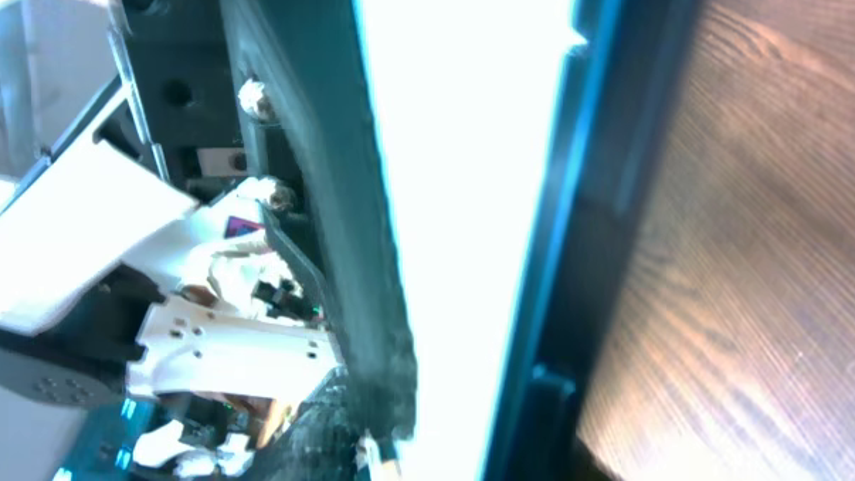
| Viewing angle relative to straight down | 72° |
